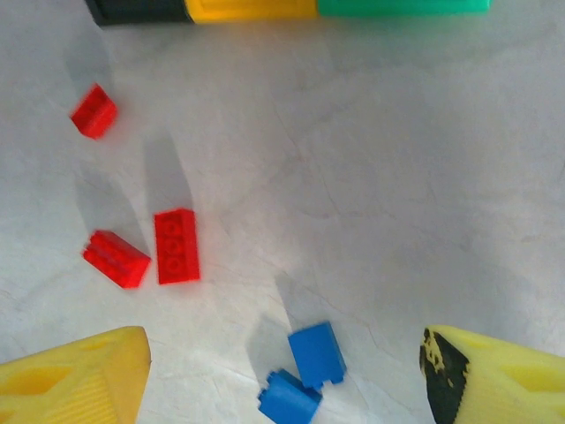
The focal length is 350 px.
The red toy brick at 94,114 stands 0.9 inches high.
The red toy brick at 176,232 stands 0.9 inches high.
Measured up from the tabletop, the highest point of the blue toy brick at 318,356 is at 0.6 inches.
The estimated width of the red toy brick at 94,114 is 1.6 inches.
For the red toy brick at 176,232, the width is 1.4 inches.
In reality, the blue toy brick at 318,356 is 1.3 inches wide.
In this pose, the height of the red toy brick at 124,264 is 0.9 inches.
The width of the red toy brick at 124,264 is 1.3 inches.
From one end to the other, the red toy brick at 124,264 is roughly 2.5 inches.
